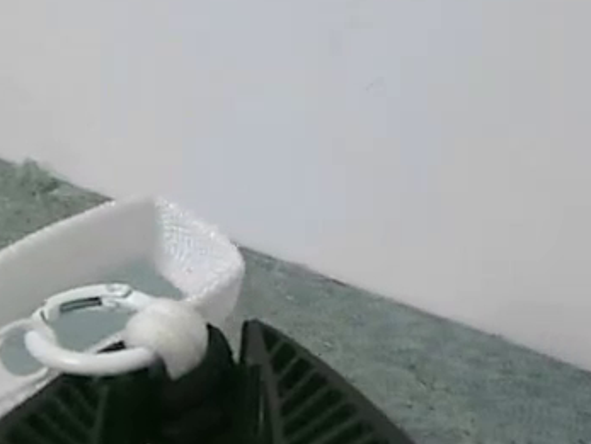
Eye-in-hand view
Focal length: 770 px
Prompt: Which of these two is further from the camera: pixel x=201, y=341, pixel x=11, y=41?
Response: pixel x=11, y=41

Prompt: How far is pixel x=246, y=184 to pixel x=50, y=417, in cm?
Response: around 39.3 cm

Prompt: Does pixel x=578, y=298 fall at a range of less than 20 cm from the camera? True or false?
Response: false

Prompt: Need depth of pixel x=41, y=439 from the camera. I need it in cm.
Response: around 10.0 cm

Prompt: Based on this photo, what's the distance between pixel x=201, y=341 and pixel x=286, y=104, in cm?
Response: around 34.0 cm

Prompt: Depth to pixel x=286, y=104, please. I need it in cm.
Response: around 45.4 cm

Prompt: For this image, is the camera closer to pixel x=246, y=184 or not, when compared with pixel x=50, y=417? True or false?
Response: false

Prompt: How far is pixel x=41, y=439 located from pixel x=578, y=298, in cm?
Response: around 40.0 cm

